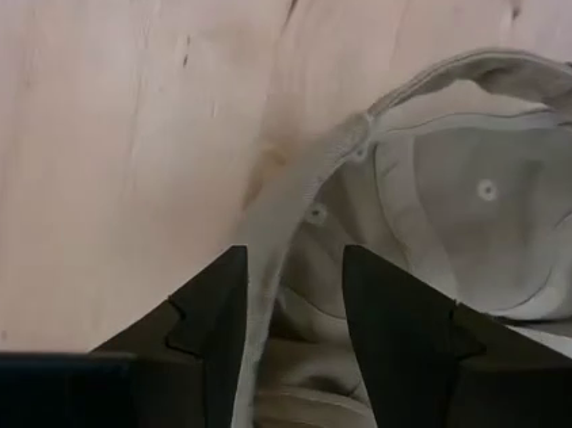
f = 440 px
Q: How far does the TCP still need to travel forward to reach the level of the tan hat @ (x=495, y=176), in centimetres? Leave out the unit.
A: 6.5
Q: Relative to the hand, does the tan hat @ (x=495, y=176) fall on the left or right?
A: right
